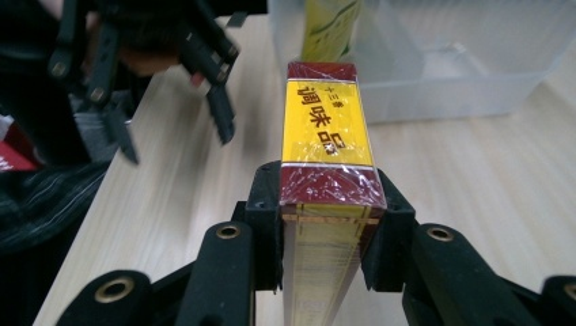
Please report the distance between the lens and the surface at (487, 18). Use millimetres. approx. 312 mm
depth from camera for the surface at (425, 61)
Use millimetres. approx. 339 mm
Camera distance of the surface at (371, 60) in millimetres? approx. 336 mm
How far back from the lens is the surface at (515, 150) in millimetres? approx. 248 mm
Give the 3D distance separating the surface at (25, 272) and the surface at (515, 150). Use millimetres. approx. 436 mm
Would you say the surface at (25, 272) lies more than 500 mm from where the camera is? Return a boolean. false
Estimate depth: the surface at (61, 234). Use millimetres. approx. 278 mm
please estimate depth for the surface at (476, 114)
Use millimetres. approx. 274 mm
